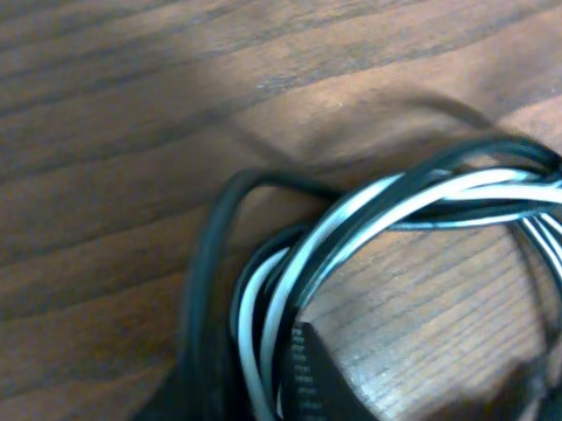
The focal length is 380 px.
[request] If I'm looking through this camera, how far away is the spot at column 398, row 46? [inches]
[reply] 4.4 inches.
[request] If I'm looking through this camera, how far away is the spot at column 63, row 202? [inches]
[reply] 3.4 inches.
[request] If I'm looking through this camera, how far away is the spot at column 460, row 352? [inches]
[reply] 4.7 inches.
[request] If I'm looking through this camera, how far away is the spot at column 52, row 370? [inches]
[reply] 3.3 inches.
